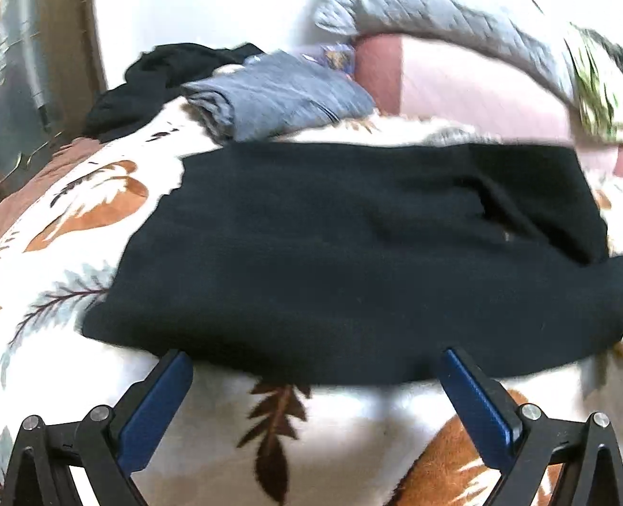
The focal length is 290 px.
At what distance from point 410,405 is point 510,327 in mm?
78

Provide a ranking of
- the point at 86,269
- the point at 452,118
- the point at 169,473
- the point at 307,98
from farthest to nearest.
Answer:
the point at 452,118
the point at 307,98
the point at 86,269
the point at 169,473

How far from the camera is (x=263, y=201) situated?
0.218m

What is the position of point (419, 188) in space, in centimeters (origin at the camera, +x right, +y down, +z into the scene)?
(8.9, -5.4, 22.7)

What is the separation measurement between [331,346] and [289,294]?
3.6cm

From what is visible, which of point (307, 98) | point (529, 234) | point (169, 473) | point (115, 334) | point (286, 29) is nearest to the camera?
point (169, 473)

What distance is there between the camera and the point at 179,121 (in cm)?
41.8

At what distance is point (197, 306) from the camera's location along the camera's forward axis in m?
0.143

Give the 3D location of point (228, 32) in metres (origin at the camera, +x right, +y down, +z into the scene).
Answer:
(-0.252, -0.671, 0.676)

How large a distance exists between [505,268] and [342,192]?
5.23 inches

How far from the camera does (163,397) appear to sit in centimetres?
8.3

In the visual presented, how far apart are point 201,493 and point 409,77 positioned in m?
0.630

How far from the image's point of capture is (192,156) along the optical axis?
0.905 feet

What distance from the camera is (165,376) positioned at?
0.087 meters

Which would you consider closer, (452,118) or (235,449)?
(235,449)

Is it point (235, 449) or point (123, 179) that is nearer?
point (235, 449)

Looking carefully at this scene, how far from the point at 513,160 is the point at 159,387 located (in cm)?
30.5

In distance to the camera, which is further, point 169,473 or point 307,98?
point 307,98

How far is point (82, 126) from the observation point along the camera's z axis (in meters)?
0.404

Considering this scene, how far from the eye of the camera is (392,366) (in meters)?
0.133

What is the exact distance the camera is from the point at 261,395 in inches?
5.08

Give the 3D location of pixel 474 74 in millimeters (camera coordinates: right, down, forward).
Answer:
(320, -360, 436)

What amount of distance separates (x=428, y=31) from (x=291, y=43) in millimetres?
429
